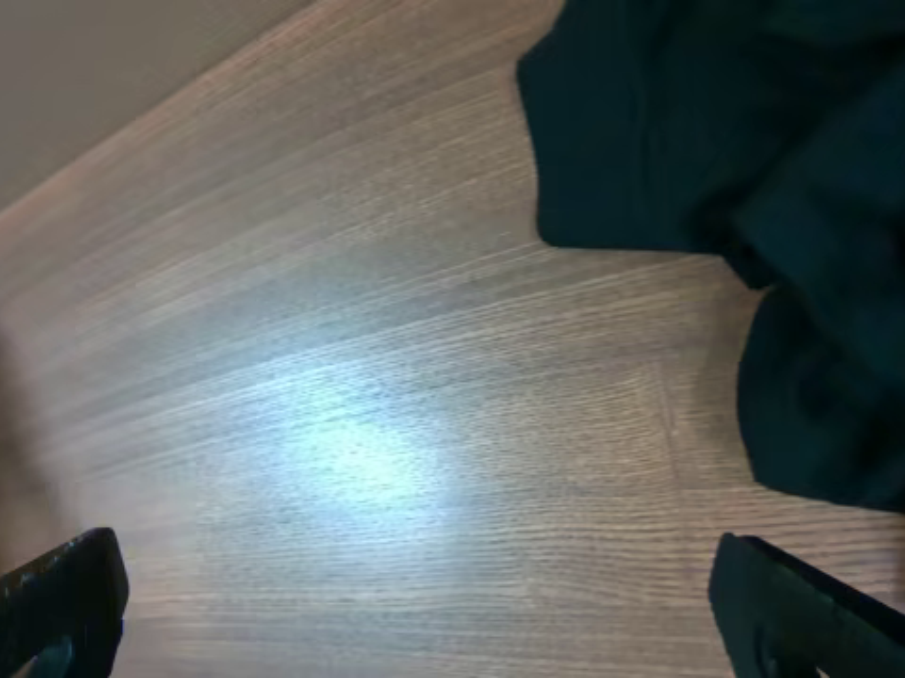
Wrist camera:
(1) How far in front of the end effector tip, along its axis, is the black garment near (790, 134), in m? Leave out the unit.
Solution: 0.150
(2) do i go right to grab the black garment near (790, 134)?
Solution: Yes.
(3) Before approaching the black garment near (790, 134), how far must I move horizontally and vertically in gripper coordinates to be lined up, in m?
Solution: right: 0.124, up: 0.048
